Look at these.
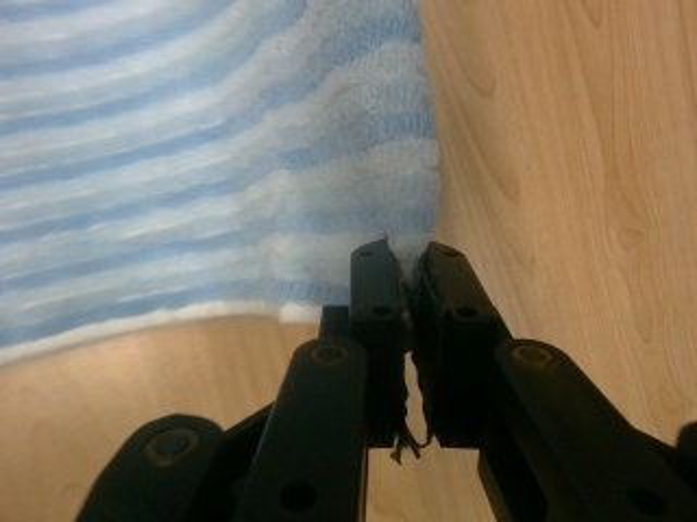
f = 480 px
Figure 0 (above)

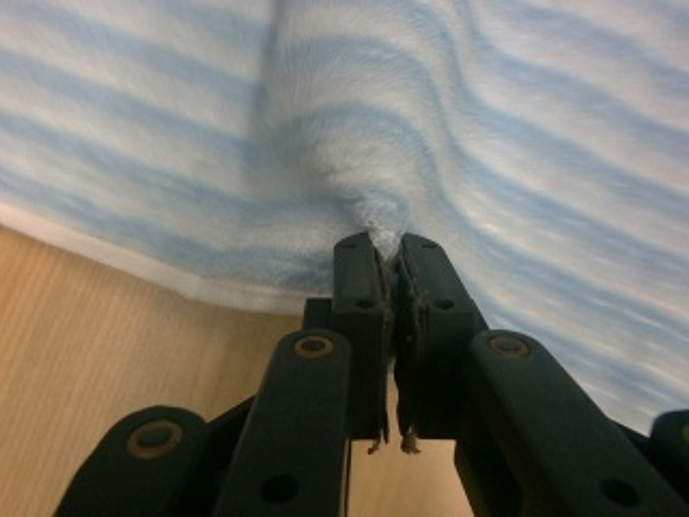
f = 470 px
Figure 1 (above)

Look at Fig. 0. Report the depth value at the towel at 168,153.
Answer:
About 187 millimetres.
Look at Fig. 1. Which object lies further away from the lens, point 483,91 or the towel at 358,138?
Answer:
Point 483,91, it's more distant.
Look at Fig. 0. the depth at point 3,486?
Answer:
It's about 189 millimetres away.
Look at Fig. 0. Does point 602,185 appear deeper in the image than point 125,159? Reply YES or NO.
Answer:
YES.
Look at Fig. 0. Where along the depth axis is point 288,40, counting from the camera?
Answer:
Looks like 174 millimetres.
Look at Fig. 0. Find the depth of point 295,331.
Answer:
Looks like 206 millimetres.
